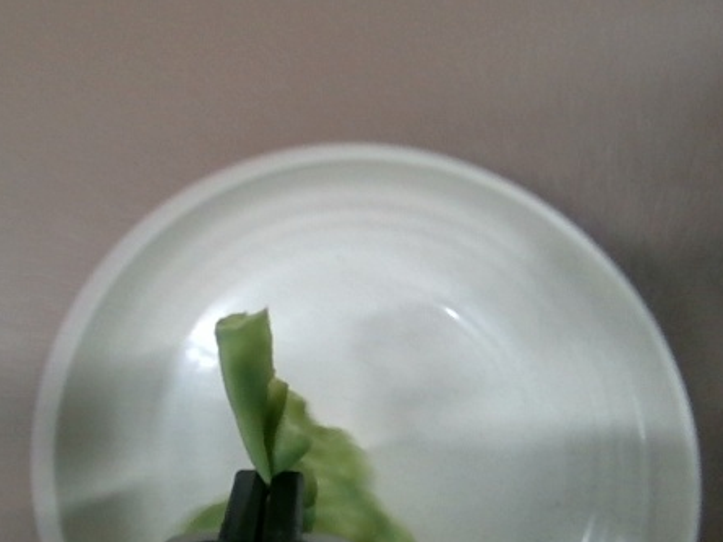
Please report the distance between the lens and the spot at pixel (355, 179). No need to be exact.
The distance from the camera to the spot at pixel (355, 179) is 0.20 m.
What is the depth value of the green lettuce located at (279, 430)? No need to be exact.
The depth at the green lettuce located at (279, 430) is 0.15 m.
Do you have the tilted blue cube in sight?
No.
